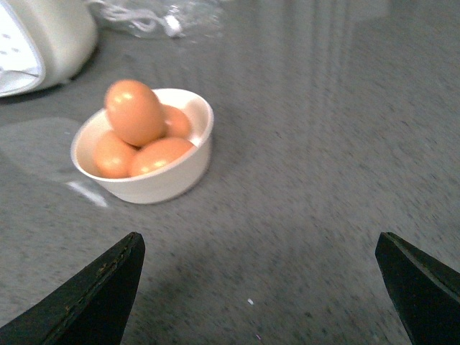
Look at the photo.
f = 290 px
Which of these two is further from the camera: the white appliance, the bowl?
the white appliance
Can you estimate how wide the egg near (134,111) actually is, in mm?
41 mm
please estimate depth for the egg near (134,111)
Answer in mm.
211 mm
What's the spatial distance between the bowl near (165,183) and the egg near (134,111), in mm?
58 mm
